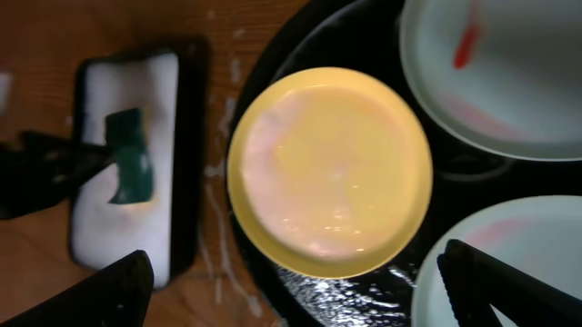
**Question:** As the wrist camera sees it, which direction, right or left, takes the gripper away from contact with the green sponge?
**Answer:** right

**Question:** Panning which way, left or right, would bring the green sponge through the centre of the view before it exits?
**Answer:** left

